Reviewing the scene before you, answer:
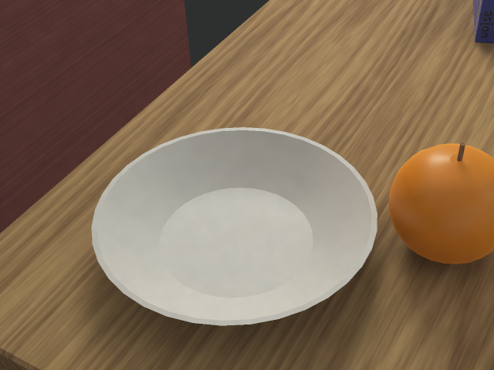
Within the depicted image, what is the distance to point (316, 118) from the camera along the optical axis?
0.49m

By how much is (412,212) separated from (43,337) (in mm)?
196

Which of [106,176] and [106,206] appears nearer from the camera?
[106,206]

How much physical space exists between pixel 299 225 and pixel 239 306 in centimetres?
7.1

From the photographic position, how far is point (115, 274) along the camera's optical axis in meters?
0.36

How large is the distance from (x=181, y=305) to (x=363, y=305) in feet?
0.31

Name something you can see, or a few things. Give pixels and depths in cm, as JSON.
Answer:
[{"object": "plate", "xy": [234, 226], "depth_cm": 41.2}]

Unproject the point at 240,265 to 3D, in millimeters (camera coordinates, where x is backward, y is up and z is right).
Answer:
(-388, -44, -4)

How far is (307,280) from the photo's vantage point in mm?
372

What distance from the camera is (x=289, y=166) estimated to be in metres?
0.43

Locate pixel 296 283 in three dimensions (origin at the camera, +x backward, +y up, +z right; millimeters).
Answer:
(-373, -51, 26)

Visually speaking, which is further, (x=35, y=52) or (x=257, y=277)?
(x=35, y=52)

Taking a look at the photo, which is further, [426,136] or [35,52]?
[35,52]

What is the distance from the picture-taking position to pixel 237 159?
44.2 centimetres

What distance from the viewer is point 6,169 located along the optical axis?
2.986ft

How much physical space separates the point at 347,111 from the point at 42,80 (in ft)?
1.77

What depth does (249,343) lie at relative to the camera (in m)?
0.35

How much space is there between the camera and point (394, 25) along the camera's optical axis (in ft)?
1.93
